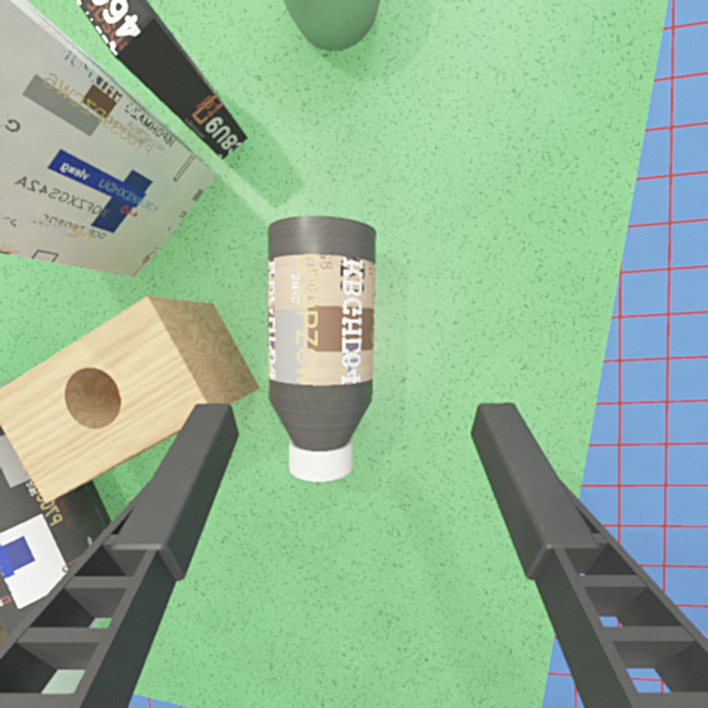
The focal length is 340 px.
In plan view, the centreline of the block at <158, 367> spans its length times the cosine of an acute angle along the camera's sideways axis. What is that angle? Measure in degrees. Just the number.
29
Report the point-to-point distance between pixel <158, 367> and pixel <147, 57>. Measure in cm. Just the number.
11.1
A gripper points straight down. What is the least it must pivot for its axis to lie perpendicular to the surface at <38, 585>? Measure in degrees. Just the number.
33
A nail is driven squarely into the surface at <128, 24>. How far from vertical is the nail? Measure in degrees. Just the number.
1
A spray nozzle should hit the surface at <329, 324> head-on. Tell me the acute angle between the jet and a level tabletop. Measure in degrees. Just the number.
71
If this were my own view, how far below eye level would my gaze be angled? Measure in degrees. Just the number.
82
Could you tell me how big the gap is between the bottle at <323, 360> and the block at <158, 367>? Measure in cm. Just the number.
1.6
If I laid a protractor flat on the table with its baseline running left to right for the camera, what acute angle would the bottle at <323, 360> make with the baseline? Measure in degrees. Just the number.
89
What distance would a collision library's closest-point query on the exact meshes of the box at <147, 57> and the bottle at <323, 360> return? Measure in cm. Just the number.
5.7
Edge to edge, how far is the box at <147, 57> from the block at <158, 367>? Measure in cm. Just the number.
7.6
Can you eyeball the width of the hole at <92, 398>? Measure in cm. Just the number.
2.7
